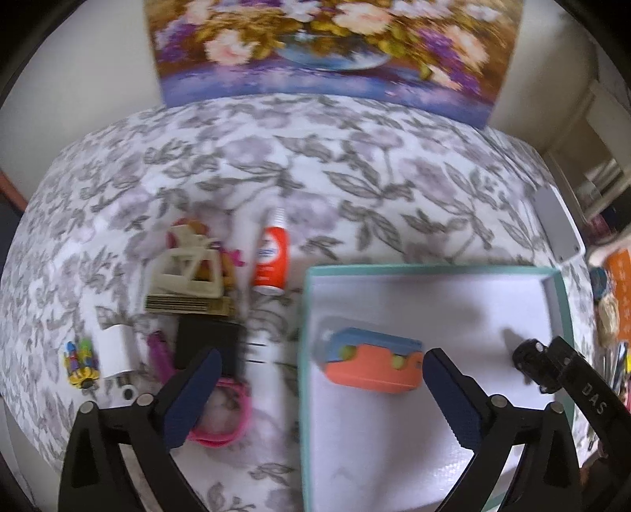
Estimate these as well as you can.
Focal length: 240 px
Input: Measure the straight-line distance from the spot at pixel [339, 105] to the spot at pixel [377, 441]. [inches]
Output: approximately 15.9 inches
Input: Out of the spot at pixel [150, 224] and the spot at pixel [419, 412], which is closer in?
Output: the spot at pixel [419, 412]
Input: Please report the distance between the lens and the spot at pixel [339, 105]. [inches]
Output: approximately 11.4 inches
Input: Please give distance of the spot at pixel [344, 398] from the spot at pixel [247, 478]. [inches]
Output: approximately 4.2 inches
